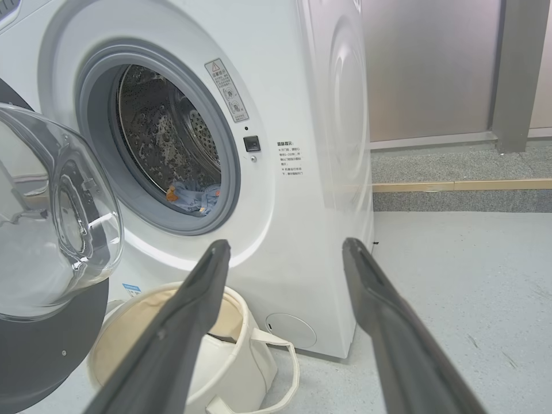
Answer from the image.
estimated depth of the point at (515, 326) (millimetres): 552
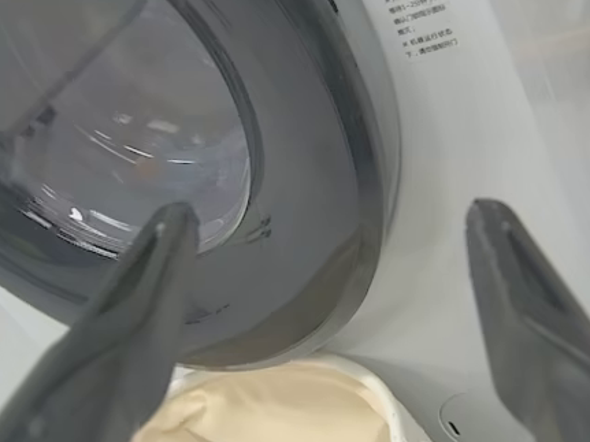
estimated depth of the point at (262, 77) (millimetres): 371
